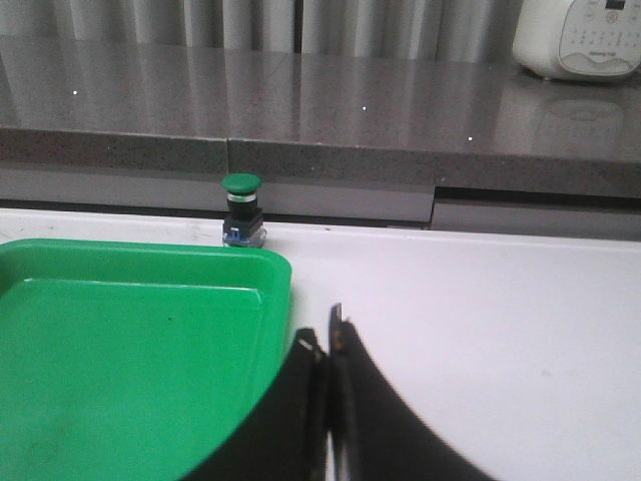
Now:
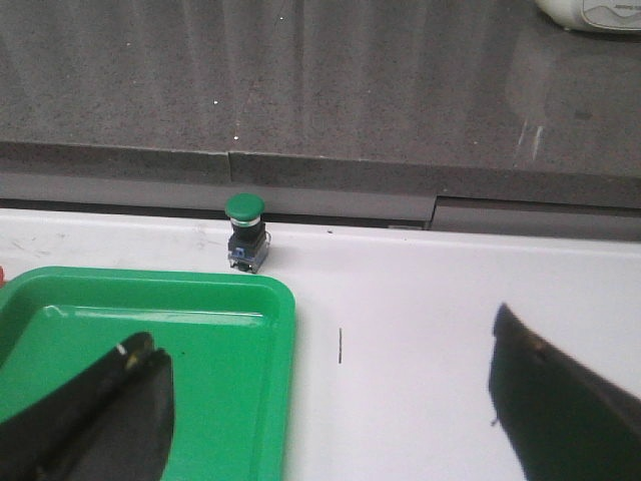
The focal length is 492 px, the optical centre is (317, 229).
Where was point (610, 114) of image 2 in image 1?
[598, 126]
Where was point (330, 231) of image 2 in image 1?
[327, 229]
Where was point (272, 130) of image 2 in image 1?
[271, 128]
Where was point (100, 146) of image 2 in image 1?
[99, 134]
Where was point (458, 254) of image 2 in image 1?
[459, 247]
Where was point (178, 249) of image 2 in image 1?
[170, 239]
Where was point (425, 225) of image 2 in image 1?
[424, 226]
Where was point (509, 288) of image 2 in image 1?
[515, 273]
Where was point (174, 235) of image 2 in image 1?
[167, 229]
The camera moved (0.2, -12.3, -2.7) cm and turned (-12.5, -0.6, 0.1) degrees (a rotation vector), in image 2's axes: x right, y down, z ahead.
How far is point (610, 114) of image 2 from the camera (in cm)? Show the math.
Match in image 1: (598, 126)
Lens distortion: small
Corrected for the turn = (598, 126) rotated by (12.5, 0.6, -0.1) degrees = (626, 5)
Disparity in y = 5 - 114 = -109 px
Pixels from centre = 5 - 229 = -224 px
Depth = (focal length * move down - pixels from centre * move ahead) / disparity = (492 * (-12.3) - (-224) * (-2.7)) / (-109) = (-6051.6 - 604.8) / (-109) = -6656.4 / (-109) = 61.1 cm
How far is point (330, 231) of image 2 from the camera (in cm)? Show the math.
Match in image 1: (327, 229)
Lens distortion: small
Corrected for the turn = (327, 229) rotated by (12.5, 0.6, -0.1) degrees = (332, 120)
Disparity in y = 120 - 231 = -111 px
Pixels from centre = 120 - 229 = -109 px
Depth = (focal length * move down - pixels from centre * move ahead) / disparity = (492 * (-12.3) - (-109) * (-2.7)) / (-111) = (-6051.6 - 294.3) / (-111) = -6345.9 / (-111) = 57.2 cm
